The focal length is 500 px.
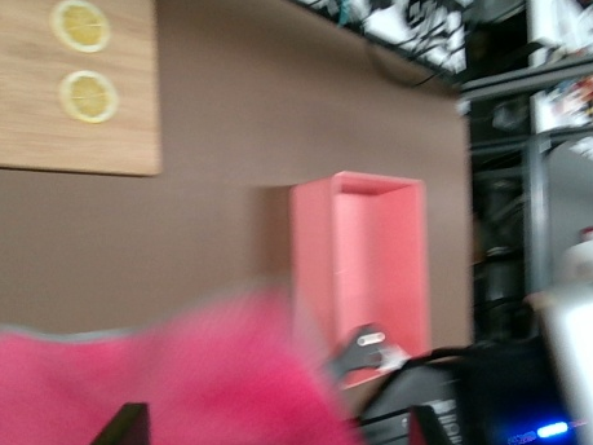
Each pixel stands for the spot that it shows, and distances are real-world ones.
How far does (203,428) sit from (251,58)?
26.80 inches

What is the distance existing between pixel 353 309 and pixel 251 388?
29.68 inches

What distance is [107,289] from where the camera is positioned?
597 mm

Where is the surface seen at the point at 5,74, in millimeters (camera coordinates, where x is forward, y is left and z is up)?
(525, 300, 153)

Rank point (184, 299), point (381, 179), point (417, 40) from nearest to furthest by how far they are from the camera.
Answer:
point (184, 299)
point (381, 179)
point (417, 40)

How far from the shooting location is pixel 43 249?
1.798 ft

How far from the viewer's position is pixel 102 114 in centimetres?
59.9

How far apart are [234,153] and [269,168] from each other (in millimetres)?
72

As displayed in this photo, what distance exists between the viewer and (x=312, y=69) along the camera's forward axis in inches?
34.84

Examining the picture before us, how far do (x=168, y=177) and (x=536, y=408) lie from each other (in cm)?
55.1

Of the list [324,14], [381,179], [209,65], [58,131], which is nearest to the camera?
[58,131]

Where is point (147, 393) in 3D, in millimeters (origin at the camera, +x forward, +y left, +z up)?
(197, 58, -68)

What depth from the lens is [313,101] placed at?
883 mm

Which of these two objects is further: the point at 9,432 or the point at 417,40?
the point at 417,40

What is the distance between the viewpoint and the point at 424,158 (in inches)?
45.45

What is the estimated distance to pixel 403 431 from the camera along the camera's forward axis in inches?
8.77

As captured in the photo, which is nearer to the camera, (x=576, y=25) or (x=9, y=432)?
(x=9, y=432)

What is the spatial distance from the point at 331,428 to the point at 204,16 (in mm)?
667

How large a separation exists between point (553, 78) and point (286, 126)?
694 millimetres

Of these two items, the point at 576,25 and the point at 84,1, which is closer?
the point at 84,1

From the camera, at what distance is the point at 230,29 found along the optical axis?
0.754 m

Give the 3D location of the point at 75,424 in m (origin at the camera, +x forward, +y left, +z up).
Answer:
(0.206, 0.091, -0.083)

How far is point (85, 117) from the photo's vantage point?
58.3cm
